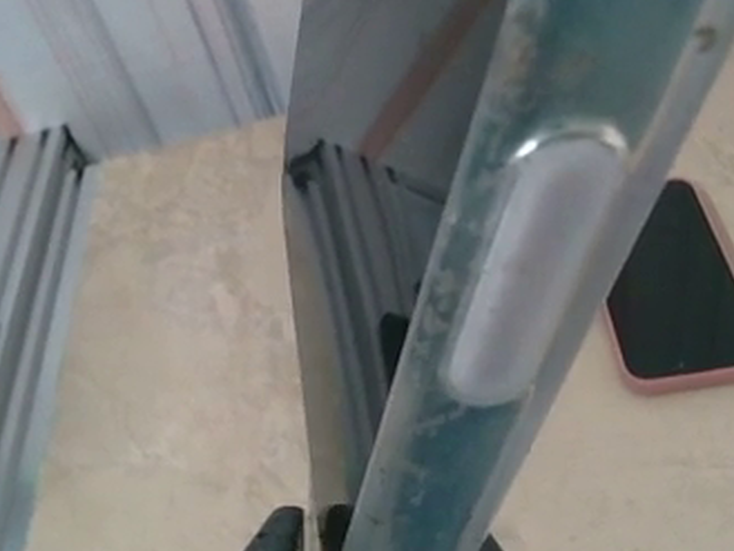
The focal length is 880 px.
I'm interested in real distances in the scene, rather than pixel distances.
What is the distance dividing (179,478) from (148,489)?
1.8 cm

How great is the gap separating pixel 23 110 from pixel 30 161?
5.1 centimetres

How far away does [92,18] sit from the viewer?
699 mm

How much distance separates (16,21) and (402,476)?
0.72 m

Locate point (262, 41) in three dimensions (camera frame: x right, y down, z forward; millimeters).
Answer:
(-87, -195, 725)

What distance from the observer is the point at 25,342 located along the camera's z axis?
591mm

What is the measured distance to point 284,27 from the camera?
718 millimetres

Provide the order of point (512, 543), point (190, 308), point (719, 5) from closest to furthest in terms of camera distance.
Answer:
point (719, 5) → point (512, 543) → point (190, 308)

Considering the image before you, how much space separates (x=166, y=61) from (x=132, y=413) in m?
0.34

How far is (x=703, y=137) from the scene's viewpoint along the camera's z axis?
56.7cm

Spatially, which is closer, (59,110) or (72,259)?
(72,259)

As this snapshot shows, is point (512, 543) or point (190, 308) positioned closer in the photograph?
point (512, 543)

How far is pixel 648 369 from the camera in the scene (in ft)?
1.46

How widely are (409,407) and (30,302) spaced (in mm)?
597

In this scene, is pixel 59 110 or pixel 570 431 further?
pixel 59 110

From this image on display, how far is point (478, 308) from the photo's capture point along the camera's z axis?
6.2 cm

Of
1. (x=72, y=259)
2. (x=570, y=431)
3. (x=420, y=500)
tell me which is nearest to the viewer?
(x=420, y=500)

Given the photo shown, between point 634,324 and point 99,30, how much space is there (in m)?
0.49

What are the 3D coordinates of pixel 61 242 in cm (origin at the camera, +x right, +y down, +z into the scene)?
(-22.9, -2.5, 65.9)

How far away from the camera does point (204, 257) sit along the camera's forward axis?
0.60m

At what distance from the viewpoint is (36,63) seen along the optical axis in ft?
2.37

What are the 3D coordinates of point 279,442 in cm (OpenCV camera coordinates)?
(-4.7, 9.0, 47.7)

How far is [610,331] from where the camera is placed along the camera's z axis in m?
0.47
